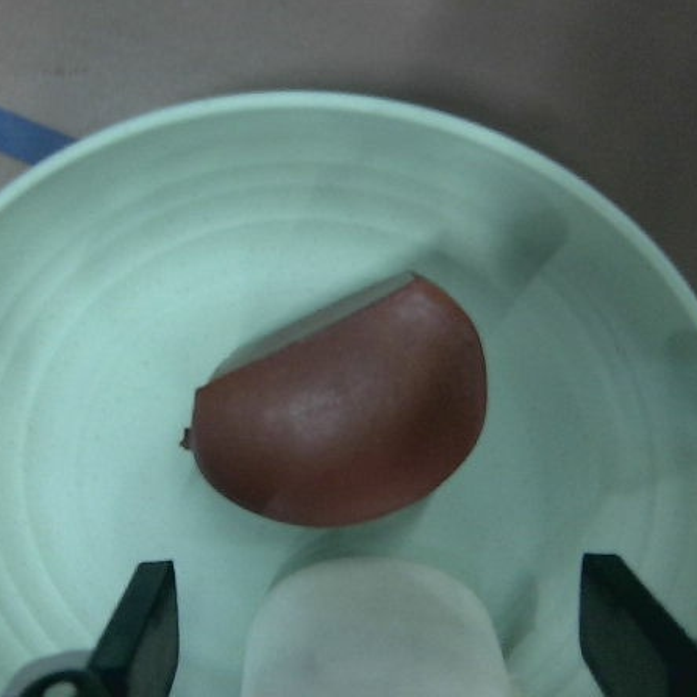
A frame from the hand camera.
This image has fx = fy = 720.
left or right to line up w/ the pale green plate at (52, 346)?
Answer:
left
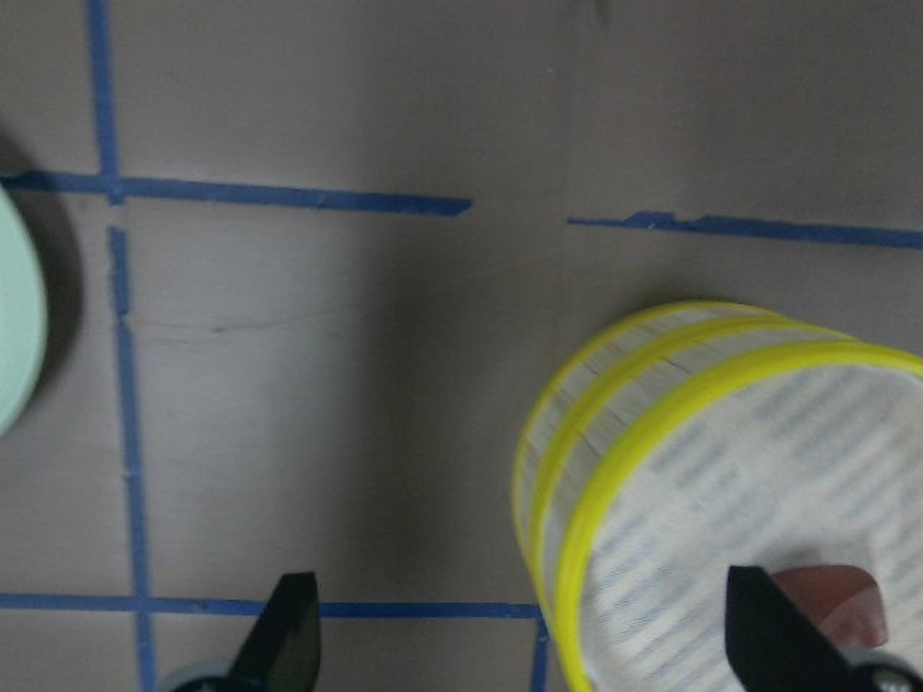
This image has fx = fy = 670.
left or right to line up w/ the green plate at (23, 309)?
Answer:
left
